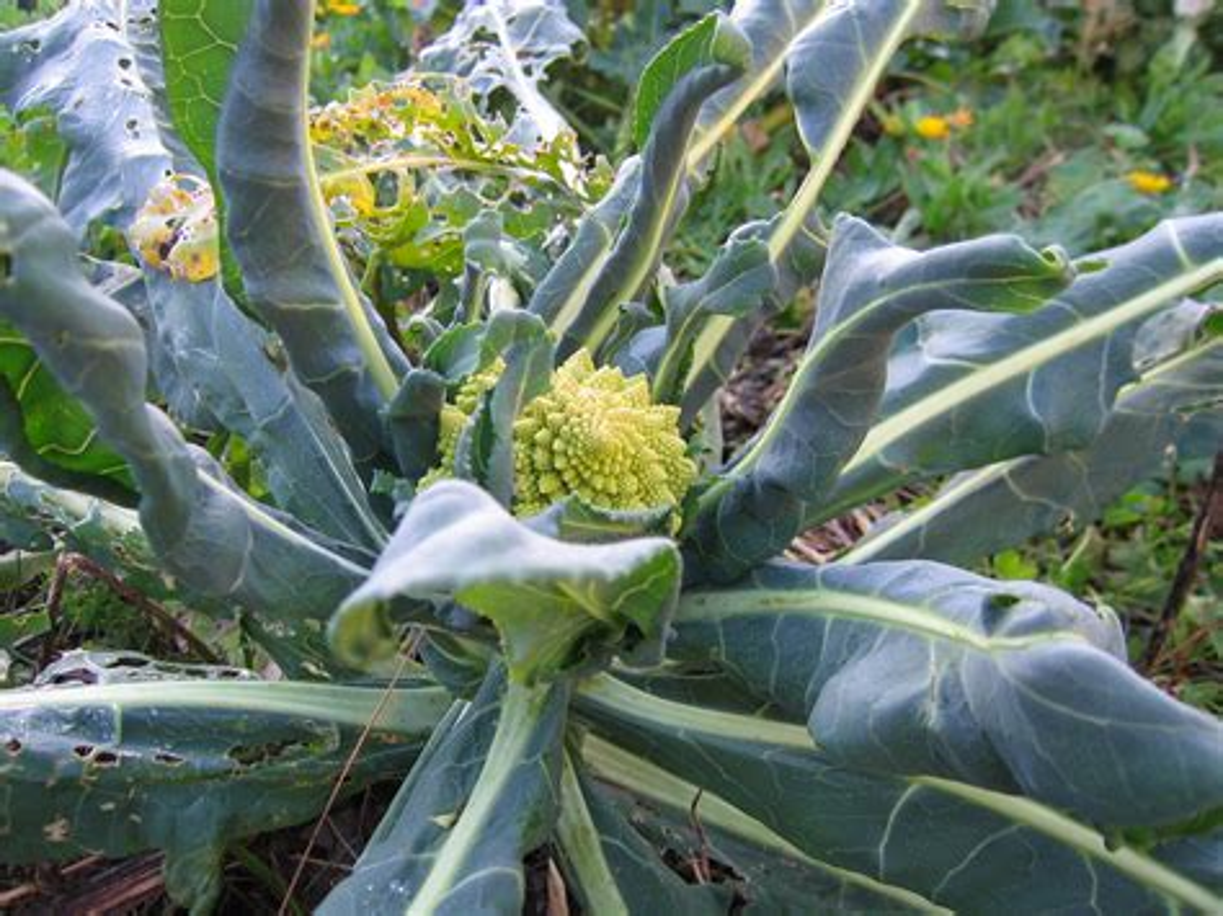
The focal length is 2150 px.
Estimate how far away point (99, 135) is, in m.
0.942
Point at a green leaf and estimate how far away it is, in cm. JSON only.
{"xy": [850, 378], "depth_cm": 79.5}
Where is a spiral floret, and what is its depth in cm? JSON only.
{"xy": [599, 445], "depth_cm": 79.5}
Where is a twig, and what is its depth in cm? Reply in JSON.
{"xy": [143, 607], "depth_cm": 93.3}
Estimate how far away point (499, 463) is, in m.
0.769
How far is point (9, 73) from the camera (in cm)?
100.9
